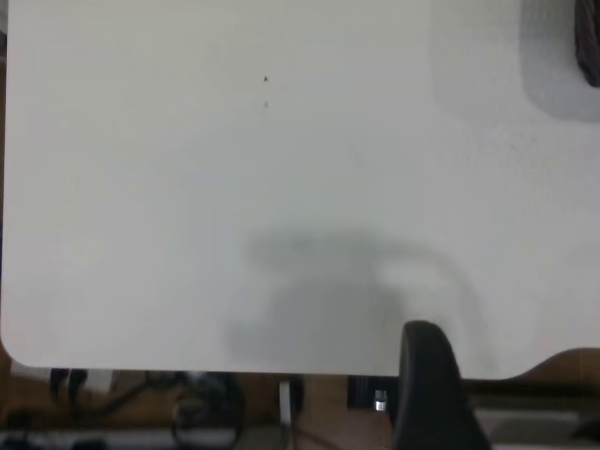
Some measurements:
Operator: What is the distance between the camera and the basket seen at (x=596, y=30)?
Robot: Approx. 36.4 cm
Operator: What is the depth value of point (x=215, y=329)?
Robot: Approx. 48.4 cm
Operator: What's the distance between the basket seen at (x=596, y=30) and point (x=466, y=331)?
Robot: Approx. 22.6 cm
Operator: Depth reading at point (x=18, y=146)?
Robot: Approx. 50.6 cm
